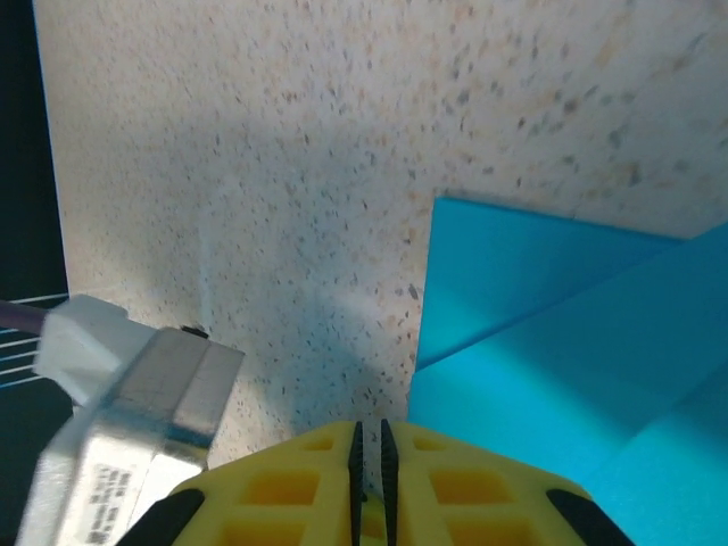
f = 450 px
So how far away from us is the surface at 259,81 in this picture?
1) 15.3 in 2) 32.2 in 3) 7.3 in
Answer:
3)
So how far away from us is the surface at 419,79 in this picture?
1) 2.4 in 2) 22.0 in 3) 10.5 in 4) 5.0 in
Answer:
4)
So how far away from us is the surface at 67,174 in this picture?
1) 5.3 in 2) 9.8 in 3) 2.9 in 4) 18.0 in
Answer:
4)
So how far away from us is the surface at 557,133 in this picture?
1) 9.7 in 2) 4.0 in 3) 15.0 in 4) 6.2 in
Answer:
2)
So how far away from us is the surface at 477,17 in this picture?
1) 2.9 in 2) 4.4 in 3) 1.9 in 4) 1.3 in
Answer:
2)
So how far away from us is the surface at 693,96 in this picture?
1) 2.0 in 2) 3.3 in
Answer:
2)
